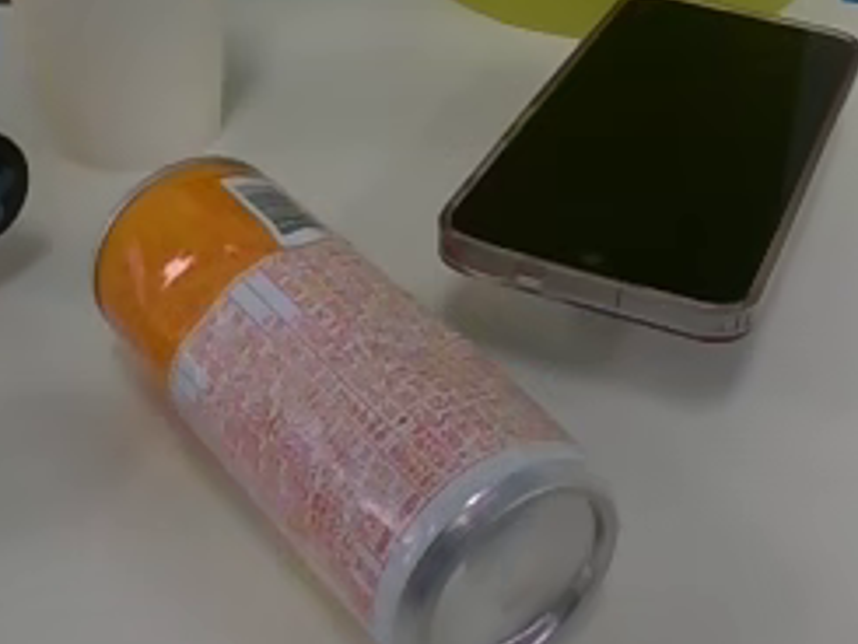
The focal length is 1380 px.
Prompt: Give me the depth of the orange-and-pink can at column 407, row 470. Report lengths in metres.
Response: Approx. 0.248 metres.

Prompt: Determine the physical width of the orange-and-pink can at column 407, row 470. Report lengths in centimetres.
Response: Approx. 5.2 centimetres.

